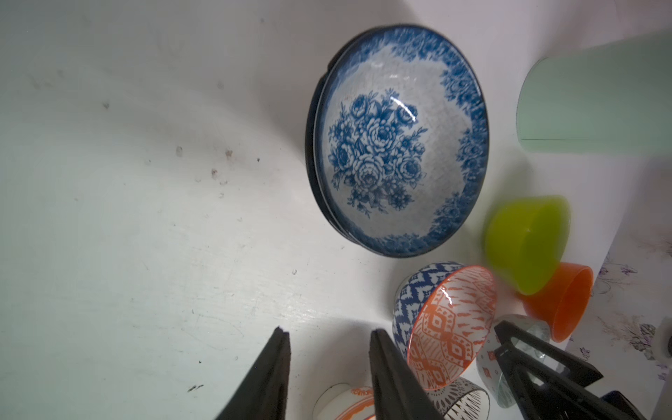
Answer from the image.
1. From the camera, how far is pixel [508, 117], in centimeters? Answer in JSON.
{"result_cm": 27.3}
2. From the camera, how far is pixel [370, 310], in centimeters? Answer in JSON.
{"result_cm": 24.0}
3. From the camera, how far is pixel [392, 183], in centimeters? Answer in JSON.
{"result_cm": 16.7}
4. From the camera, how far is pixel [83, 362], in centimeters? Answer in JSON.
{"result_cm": 14.3}
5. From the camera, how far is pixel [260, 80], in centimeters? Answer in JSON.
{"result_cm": 15.2}
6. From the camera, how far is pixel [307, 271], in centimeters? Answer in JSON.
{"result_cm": 19.8}
